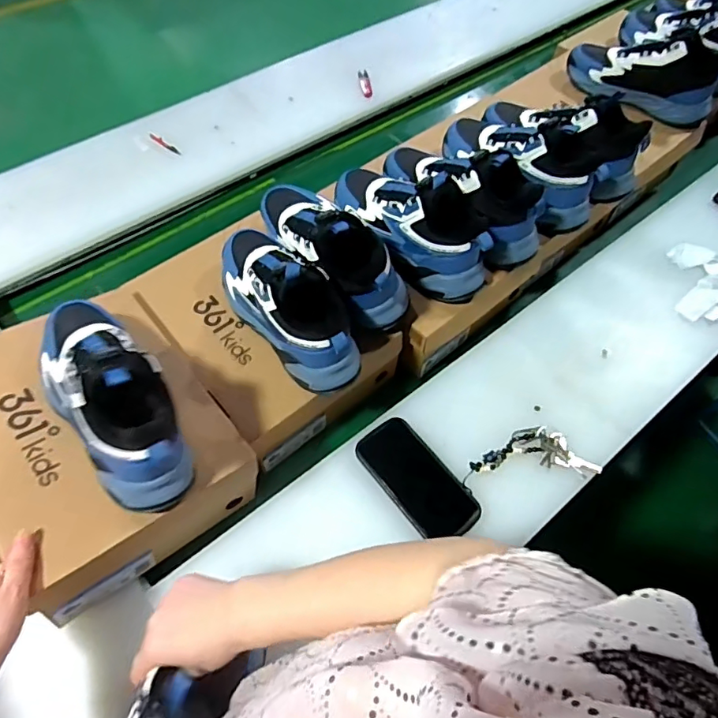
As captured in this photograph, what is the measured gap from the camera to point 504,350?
0.776 meters

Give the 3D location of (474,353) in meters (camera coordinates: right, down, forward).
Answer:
(0.169, -0.009, 0.769)

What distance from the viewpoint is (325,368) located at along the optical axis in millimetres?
622

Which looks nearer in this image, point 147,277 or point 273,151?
point 147,277

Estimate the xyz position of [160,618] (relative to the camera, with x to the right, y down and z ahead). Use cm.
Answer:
(-17.1, 22.4, 45.3)

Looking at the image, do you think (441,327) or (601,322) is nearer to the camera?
(441,327)

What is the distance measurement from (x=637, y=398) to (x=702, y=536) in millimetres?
1010

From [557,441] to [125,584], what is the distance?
556 mm

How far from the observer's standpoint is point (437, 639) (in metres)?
0.245

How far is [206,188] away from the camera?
98.6 cm

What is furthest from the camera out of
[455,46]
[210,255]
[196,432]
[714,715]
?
[455,46]

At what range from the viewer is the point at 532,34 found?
1.249 m

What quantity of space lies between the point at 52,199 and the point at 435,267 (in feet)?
2.204

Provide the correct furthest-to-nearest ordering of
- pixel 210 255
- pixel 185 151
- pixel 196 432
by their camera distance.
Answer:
pixel 185 151 > pixel 210 255 > pixel 196 432

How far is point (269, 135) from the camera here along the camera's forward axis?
41.06 inches

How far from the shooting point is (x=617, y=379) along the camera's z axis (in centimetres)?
77.6

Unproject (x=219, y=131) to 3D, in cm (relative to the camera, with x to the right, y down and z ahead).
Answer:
(-27.4, -44.7, 103.4)

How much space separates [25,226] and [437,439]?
29.80 inches

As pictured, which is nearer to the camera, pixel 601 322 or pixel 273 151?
pixel 601 322

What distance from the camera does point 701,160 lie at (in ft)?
3.741

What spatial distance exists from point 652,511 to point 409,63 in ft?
4.479

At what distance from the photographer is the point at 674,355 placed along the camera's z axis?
2.596 feet

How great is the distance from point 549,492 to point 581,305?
12.62 inches
